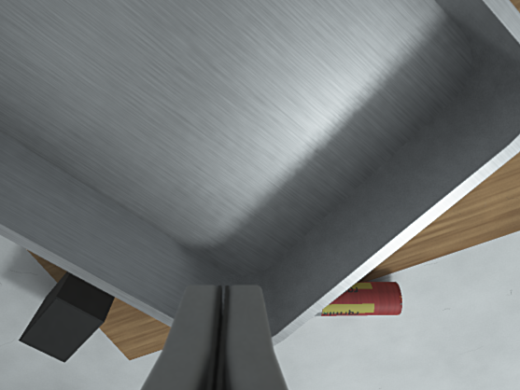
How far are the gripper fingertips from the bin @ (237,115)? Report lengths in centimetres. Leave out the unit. 13.8
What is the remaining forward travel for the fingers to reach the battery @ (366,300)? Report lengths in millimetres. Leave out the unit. 123
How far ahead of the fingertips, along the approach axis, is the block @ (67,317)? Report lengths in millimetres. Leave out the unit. 107
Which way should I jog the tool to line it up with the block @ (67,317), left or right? left
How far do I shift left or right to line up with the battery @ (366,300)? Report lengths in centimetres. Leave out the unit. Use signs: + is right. +7.6
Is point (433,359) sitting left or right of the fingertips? right
